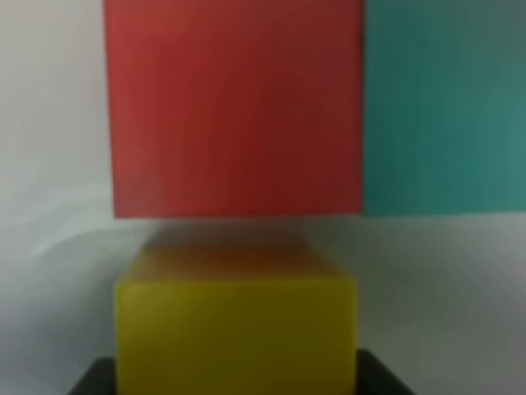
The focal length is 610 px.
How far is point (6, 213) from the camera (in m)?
0.134
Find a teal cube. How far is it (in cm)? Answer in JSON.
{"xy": [445, 100], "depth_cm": 10.0}
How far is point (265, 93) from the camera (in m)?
0.101
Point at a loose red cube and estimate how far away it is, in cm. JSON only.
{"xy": [235, 100], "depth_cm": 10.1}
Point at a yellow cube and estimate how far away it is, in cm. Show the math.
Position in the image: (235, 370)
Opposite edges: (116, 351), (356, 351)
Size in the image = 356 - 116 = 240 px
Physical size ~ 3.9 cm
Distance = focal length * physical size / size in the image = 610 * 3.9 / 240 = 9.9 cm
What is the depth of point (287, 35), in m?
0.100
